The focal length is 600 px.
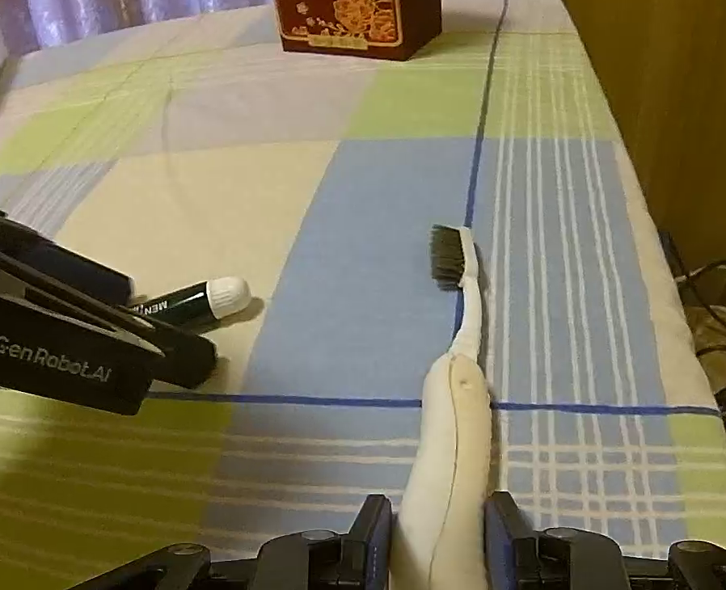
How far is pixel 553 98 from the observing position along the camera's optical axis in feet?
1.120

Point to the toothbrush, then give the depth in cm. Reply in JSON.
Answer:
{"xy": [449, 507], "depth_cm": 13.0}

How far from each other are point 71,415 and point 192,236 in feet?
0.344

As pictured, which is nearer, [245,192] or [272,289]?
[272,289]

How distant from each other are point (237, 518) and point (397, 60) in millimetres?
327

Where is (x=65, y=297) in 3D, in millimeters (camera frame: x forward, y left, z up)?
(151, 81, 1)

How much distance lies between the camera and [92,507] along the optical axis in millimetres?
182

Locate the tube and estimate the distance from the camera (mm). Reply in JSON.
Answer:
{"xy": [200, 298], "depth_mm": 229}

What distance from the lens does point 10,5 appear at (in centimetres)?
132.5

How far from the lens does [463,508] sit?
131mm

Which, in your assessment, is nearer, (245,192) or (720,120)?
(245,192)

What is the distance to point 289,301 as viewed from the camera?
24.0cm

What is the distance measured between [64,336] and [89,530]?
84 millimetres

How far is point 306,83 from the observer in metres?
0.388

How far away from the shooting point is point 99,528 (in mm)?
176

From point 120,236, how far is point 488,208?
181mm

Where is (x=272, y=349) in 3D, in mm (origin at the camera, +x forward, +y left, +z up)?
(223, 34, -20)

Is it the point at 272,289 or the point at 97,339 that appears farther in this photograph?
the point at 272,289

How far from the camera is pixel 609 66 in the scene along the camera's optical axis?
53.7 centimetres
